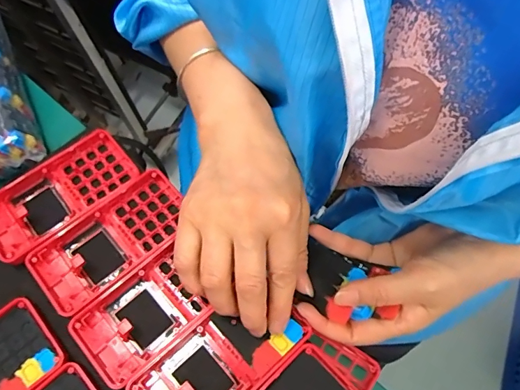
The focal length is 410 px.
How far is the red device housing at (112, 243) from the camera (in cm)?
31.9
